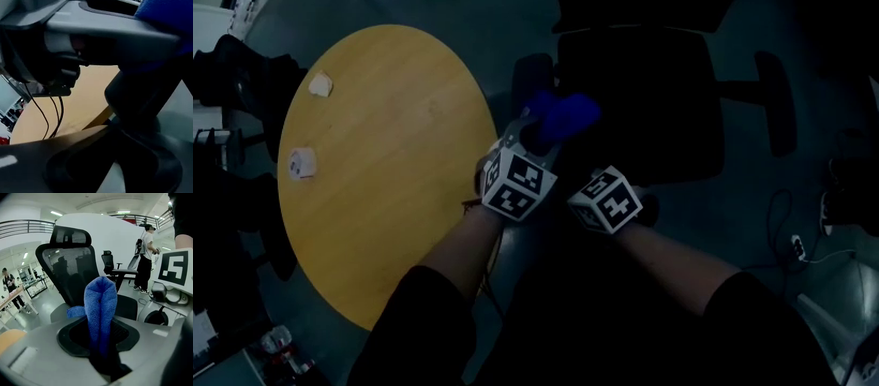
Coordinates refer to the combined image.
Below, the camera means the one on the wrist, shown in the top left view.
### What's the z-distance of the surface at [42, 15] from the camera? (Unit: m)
0.076 meters

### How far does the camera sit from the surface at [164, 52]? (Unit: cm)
8.5 centimeters

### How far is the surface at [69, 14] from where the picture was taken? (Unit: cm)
8.3 centimeters

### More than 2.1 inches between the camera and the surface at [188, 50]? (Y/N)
Y

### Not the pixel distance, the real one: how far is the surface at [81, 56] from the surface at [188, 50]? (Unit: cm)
11.0 centimeters

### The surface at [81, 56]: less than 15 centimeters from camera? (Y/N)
Y

